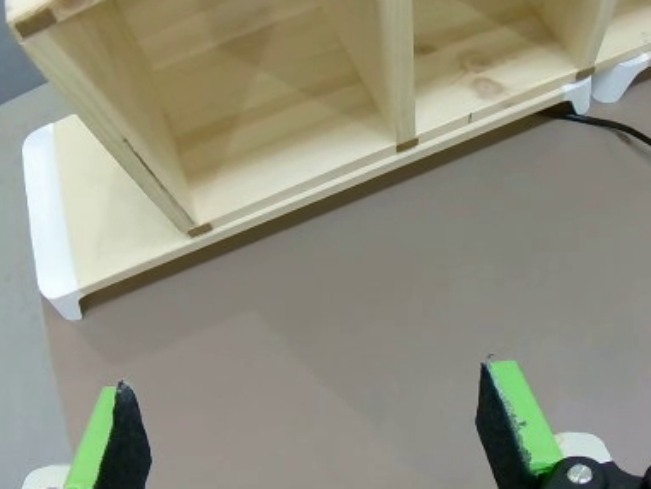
The z-distance from the camera to the point at (262, 147) is 53 cm.
Of the point at (405, 476) and the point at (69, 149), the camera is farther from the point at (69, 149).
Of the point at (79, 137) and the point at (390, 421), the more remote from the camera is the point at (79, 137).
The range from the camera to the point at (96, 247) is 55 cm.
The point at (24, 250) lies at roughly 91 cm from the camera.
